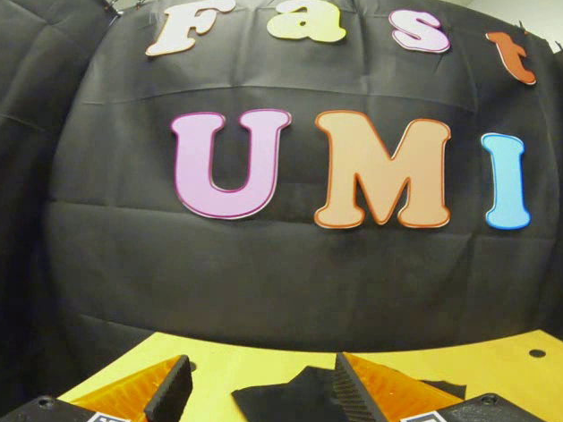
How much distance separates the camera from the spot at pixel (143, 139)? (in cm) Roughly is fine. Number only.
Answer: 66
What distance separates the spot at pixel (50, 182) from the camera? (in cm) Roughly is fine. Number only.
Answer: 63
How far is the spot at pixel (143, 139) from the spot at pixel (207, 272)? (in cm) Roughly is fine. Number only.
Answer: 42
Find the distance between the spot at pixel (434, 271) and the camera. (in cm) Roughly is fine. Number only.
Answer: 59
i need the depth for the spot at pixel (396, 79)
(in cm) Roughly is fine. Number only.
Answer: 63
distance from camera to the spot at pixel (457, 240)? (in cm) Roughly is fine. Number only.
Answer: 59
